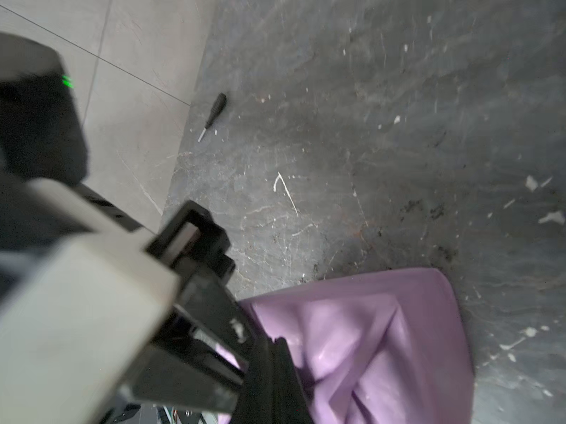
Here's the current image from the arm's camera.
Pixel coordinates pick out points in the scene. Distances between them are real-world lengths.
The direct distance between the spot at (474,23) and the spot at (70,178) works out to 32 cm.
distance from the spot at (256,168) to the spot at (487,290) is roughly 29 cm
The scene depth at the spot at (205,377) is 10 cm.
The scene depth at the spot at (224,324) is 11 cm.
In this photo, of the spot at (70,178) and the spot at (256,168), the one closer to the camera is the spot at (70,178).
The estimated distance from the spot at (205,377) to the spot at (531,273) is 21 cm.
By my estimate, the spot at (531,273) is 17 cm from the camera.
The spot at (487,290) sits 18 cm from the camera.
